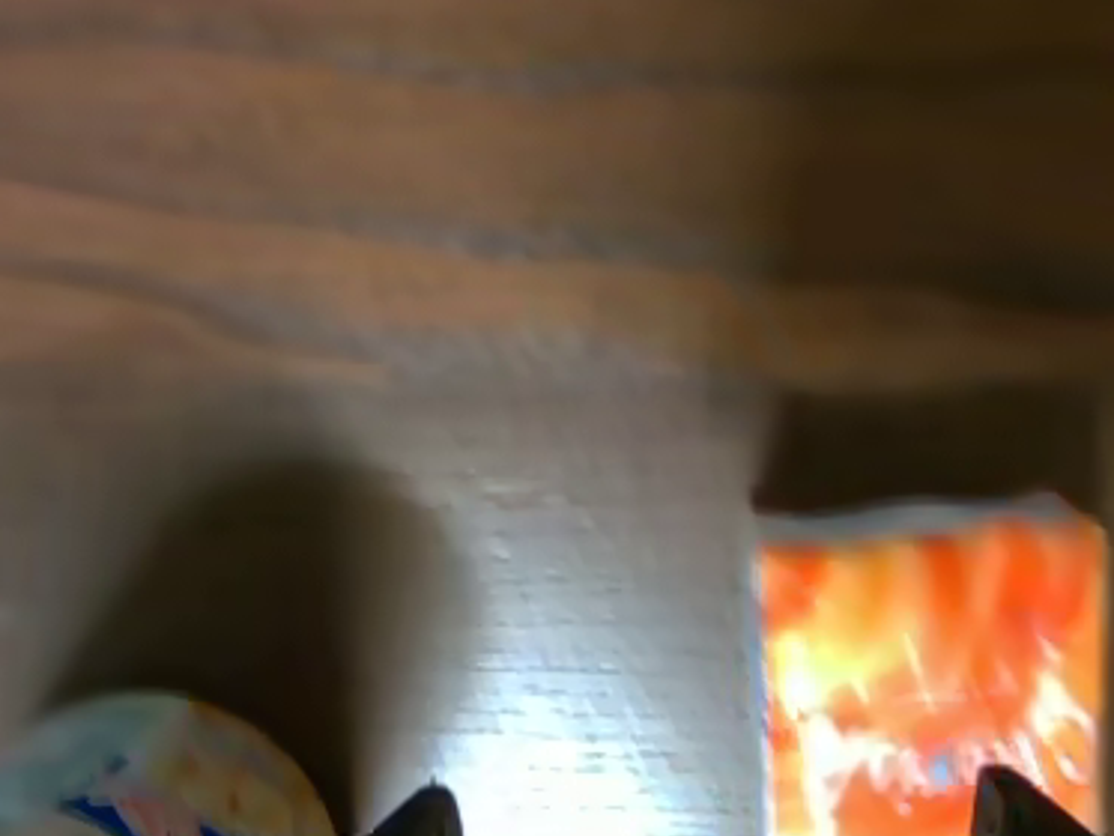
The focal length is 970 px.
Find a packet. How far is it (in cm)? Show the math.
Pixel: (930, 601)
Endpoints: (770, 755), (1101, 737)
Size in the image = sqrt((1101 - 770)^2 + (755 - 737)^2) = 331 px
Physical size: about 4.8 cm
Distance = focal length * physical size / size in the image = 970 * 4.8 / 331 = 14.1 cm
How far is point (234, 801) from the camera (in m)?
0.15
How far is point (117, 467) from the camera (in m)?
0.16
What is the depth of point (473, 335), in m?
0.16
